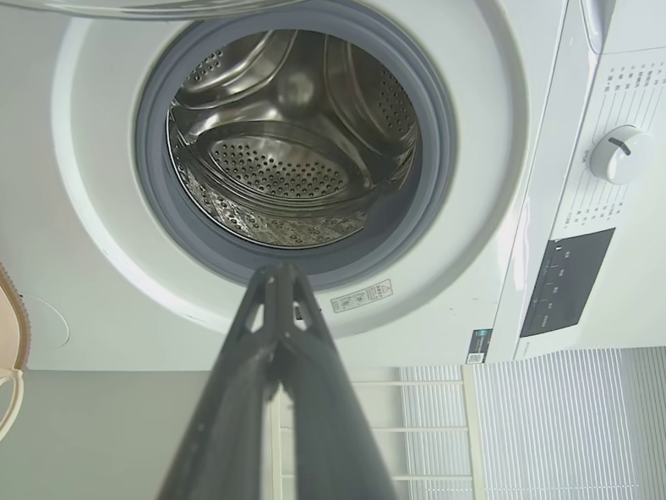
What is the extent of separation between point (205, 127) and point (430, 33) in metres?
0.54

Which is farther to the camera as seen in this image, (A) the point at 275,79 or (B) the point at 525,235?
(A) the point at 275,79

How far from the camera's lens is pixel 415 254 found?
52.3 centimetres

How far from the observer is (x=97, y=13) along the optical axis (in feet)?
1.15

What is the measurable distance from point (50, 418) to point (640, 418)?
6.884ft

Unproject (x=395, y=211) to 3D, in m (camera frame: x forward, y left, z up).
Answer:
(0.509, -0.073, 0.045)

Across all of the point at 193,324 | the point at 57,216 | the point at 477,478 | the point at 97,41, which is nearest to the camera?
the point at 97,41

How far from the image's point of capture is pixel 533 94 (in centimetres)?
41.4

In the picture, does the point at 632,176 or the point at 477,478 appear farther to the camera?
the point at 477,478

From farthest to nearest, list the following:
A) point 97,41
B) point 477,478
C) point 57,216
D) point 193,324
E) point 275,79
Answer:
point 477,478
point 275,79
point 193,324
point 57,216
point 97,41

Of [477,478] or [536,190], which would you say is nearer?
[536,190]

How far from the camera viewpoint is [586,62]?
1.322 feet

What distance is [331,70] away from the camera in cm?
74.7

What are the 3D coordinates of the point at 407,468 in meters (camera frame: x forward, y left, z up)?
(1.800, -0.314, -0.931)

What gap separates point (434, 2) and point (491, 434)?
1.85 metres

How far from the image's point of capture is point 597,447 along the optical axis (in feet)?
5.83

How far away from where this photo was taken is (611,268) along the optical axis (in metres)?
0.56

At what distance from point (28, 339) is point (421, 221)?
19.39 inches

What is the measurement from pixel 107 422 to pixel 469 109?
955 millimetres

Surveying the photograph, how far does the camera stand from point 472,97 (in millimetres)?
424

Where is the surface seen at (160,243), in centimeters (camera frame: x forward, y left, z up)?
(50.2, 21.7, 0.8)

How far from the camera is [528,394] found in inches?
73.12

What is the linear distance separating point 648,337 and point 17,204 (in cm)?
89.9
